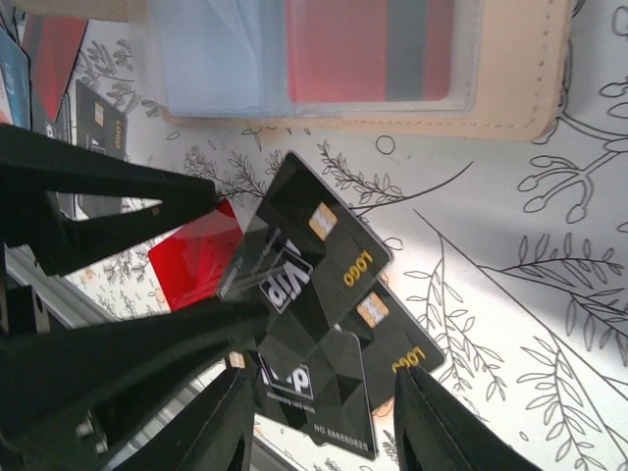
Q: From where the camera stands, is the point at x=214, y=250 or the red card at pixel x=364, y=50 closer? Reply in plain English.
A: Looks like the red card at pixel x=364, y=50.
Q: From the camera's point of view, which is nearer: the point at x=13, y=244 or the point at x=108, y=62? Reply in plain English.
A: I'd say the point at x=13, y=244.
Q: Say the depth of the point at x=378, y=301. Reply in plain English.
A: Roughly 0.14 m from the viewpoint.
